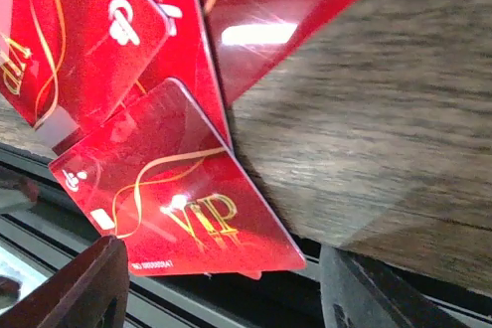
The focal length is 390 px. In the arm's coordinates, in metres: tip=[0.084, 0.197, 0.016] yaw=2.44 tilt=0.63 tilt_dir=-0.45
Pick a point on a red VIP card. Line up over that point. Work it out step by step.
Red VIP card: pixel (154, 178)
Spot straight below the gripper: (237, 241)
Error right in the picture ≈ -0.027 m
Error up in the picture ≈ 0.009 m
Picture right, in the arm's axes = (cos(yaw), sin(yaw)) = (cos(2.44), sin(2.44)) = (-0.764, 0.645)
Picture up, in the arm's axes = (-sin(yaw), cos(yaw)) = (-0.645, -0.764)
Move = error right * picture right + error up * picture up = -0.027 * (-0.764, 0.645) + 0.009 * (-0.645, -0.764) = (0.015, -0.024) m
Goal = tip + move = (0.084, 0.197) + (0.015, -0.024) = (0.099, 0.173) m
Distance to move = sqrt(0.015^2 + (-0.024)^2) = 0.028 m
Lined up already (within 0.02 m)? 0.028 >= 0.02, so no
